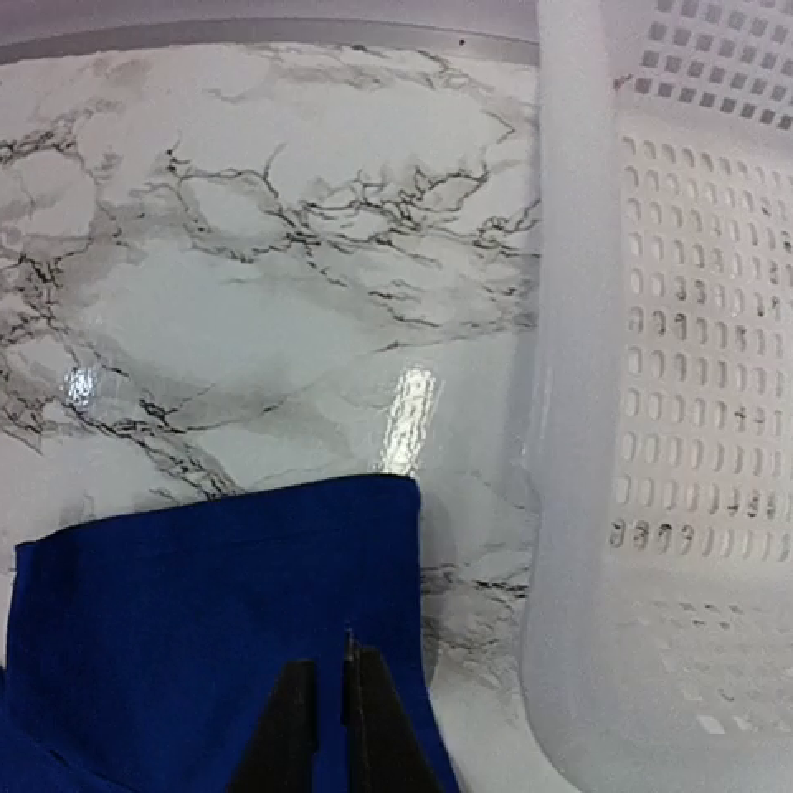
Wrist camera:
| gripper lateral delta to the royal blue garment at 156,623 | 6.4 centimetres left |
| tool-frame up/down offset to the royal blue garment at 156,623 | 8.8 centimetres down |
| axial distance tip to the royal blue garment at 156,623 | 8.7 centimetres |
